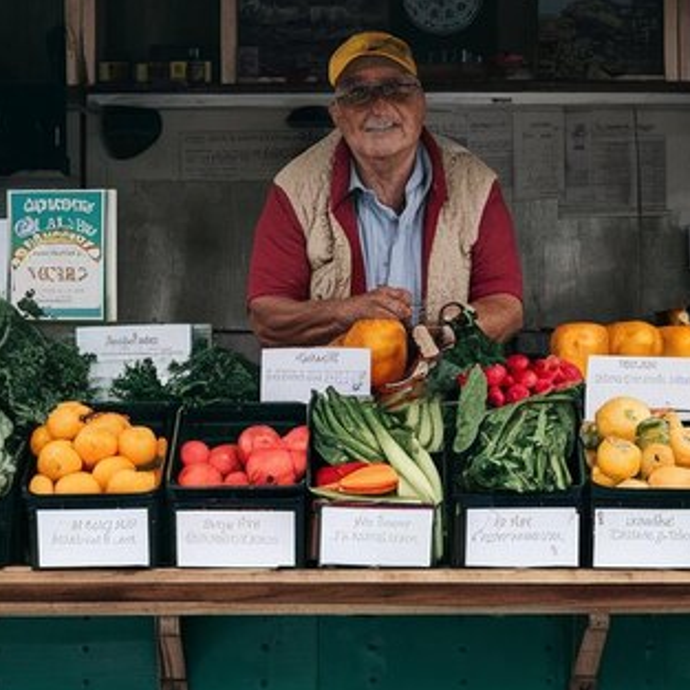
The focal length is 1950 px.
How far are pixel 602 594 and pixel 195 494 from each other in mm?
916

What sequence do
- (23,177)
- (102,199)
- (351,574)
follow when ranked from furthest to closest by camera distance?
(23,177) > (102,199) > (351,574)

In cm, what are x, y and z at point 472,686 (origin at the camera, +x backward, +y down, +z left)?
(-462, 81, -30)

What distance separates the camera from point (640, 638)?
182 inches

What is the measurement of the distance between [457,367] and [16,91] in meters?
2.93

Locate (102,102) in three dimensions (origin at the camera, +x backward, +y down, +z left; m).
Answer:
(-7.49, -0.93, 0.93)

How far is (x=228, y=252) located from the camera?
304 inches

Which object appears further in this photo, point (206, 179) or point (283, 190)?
point (206, 179)

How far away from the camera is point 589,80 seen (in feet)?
24.2

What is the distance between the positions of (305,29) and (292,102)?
0.28 m

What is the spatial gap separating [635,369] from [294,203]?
4.85 feet

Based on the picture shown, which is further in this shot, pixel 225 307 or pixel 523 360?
pixel 225 307

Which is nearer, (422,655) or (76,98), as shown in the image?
(422,655)

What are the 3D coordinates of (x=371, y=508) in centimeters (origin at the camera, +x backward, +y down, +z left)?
(-426, 36, -6)

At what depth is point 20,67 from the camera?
7413 millimetres

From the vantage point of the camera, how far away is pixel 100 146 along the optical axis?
7.61 meters

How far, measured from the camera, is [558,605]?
4263 mm

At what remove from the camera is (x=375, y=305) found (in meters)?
5.41

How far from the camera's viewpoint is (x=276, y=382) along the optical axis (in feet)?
15.6

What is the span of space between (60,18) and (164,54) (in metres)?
0.41

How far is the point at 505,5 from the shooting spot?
299 inches

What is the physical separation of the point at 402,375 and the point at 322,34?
8.66ft

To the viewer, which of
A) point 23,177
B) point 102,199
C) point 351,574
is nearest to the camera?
point 351,574
